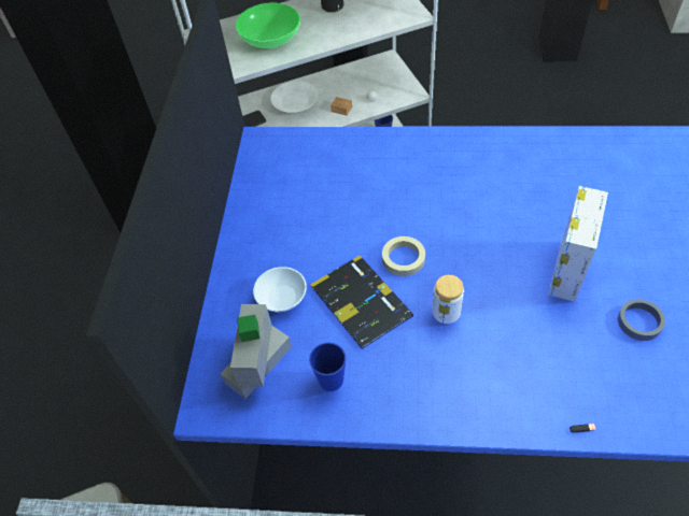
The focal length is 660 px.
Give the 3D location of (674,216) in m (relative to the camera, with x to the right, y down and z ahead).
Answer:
(0.827, -0.104, 1.663)

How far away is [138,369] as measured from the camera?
120.7 centimetres

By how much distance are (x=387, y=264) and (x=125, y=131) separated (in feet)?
4.851

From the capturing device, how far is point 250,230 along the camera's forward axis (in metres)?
1.722

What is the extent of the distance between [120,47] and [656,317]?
2.103 meters

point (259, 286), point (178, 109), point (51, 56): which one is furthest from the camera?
point (51, 56)

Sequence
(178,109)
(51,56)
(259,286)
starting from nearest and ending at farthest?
(178,109), (259,286), (51,56)

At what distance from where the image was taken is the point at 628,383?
4.608 ft

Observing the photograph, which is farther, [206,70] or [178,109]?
[206,70]

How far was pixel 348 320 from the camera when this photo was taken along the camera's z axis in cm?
152.8

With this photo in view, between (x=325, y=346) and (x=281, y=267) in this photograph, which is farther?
(x=281, y=267)

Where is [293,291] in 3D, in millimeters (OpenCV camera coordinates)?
(-123, 81, 1593)

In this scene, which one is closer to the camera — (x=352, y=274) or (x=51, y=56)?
(x=352, y=274)

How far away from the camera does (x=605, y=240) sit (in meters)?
1.632

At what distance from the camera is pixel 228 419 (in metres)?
1.411

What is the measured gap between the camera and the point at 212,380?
4.823 feet

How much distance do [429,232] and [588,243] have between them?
42.2cm

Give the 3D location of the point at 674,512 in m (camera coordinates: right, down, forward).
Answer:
(1.016, 0.784, 2.042)

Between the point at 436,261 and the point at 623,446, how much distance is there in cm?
58.0

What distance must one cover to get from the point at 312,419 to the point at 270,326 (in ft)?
0.745

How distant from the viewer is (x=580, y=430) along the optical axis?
1.341 metres

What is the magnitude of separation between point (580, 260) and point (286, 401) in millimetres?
698

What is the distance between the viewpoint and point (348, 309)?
1.547 m
